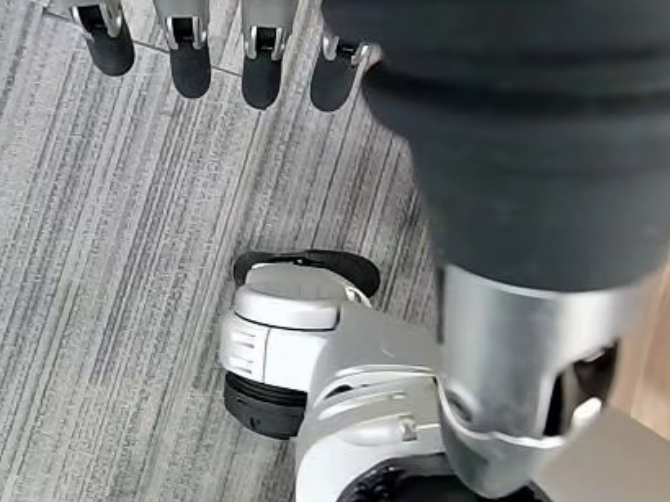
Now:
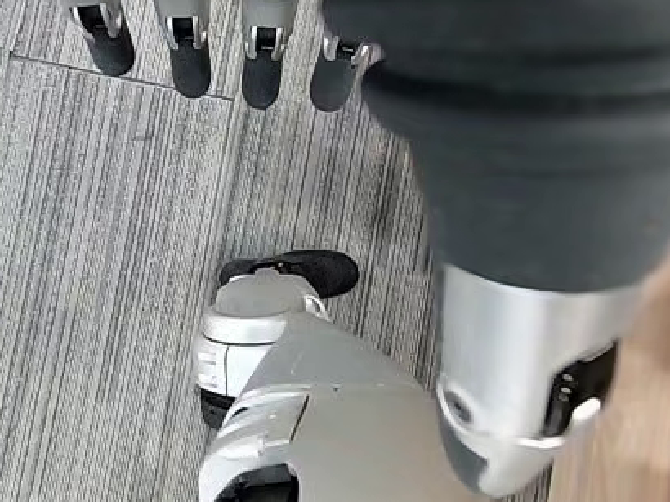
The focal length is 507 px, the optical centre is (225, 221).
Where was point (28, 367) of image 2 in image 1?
[24, 337]
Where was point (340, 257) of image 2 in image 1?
[363, 261]
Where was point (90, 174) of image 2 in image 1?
[112, 144]
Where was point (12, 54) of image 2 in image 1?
[45, 11]
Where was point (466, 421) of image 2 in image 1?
on the gripper
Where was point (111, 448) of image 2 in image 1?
[100, 434]
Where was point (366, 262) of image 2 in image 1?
[389, 270]
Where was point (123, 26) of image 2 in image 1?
on the gripper
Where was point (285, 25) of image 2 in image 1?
on the gripper
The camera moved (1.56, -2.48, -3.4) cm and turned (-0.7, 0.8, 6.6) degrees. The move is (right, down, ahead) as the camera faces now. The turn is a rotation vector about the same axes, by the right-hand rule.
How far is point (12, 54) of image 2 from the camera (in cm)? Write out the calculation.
Match in image 1: (45, 11)
Lens distortion: small
Without the rotation = (45, 11) rotated by (0.7, -0.8, -6.6) degrees = (12, 25)
Parallax in y = 25 - 54 = -29 px
Pixels from centre = 25 - 221 = -196 px
Depth = (focal length * move down - pixels from centre * move ahead) / parallax = (507 * (-2.48) - (-196) * (-3.4)) / (-29) = (-1257.36 - 666.4) / (-29) = -1923.76 / (-29) = 66.3 cm
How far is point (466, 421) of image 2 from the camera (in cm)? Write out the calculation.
Match in image 1: it moves with the camera, so can't triangulate
Depth by eye: about 8.9 cm
